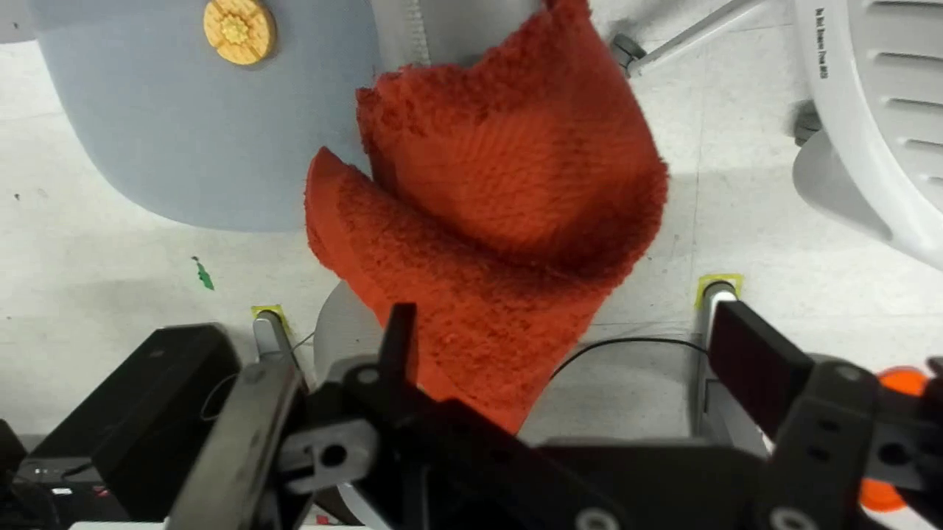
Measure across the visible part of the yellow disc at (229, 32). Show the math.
Real size ≈ 7.6 cm
Edge pixels: (205, 32), (274, 32)
Size in the image = 274 - 205 = 69 px
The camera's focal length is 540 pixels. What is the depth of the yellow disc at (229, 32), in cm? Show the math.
Distance from the camera = focal length · real size / size in the image = 540 · 7.6 / 69 = 59.5 cm
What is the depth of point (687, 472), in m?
0.088
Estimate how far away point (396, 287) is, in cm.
19.6
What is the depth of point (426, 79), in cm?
17.7
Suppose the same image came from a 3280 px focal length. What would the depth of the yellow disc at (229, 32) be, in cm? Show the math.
Distance from the camera = focal length · real size / size in the image = 3280 · 7.6 / 69 = 361.3 cm
